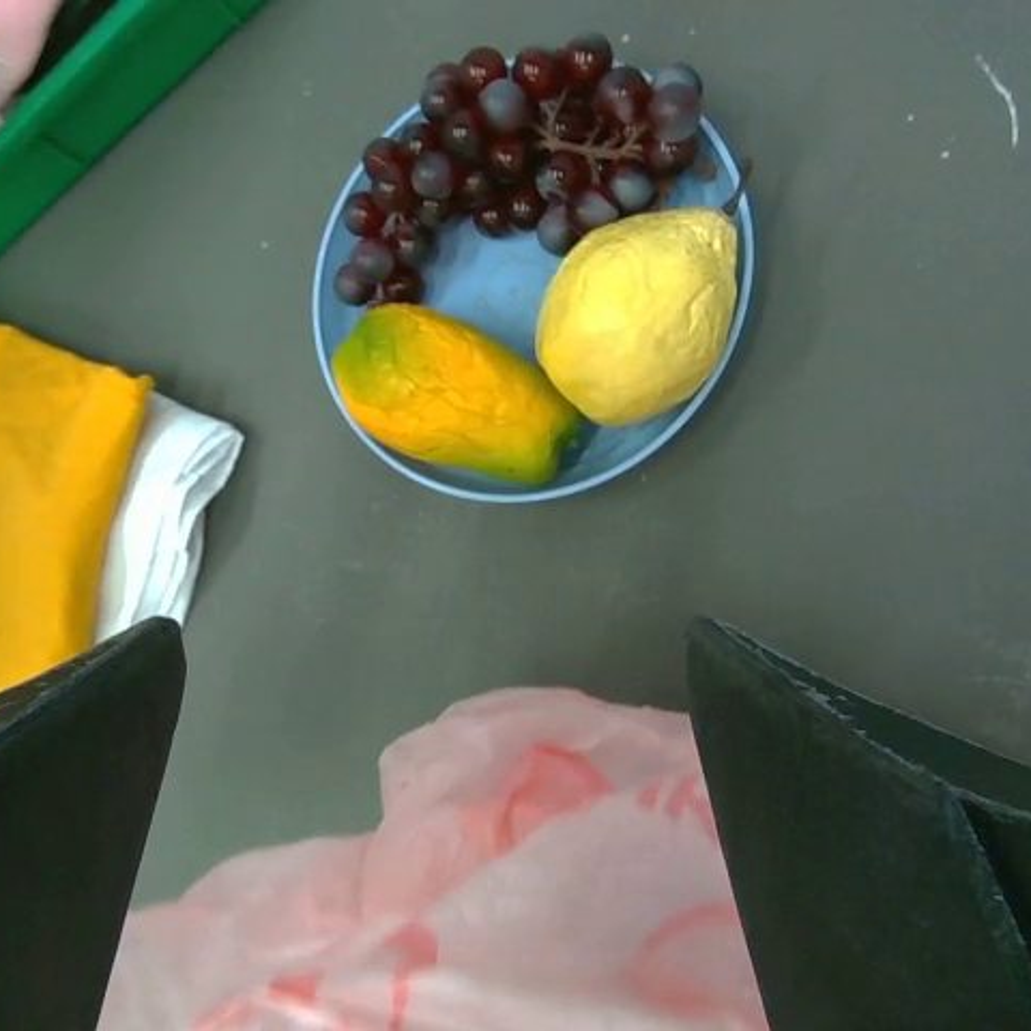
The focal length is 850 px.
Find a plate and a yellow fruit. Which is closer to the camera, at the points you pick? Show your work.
Plate: at (488, 284), depth ~ 39.7 cm
Yellow fruit: at (432, 387), depth ~ 33.7 cm
Depths: 33.7 < 39.7
Closer: yellow fruit
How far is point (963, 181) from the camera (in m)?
0.330
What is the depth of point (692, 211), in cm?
31.2
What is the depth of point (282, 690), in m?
0.429
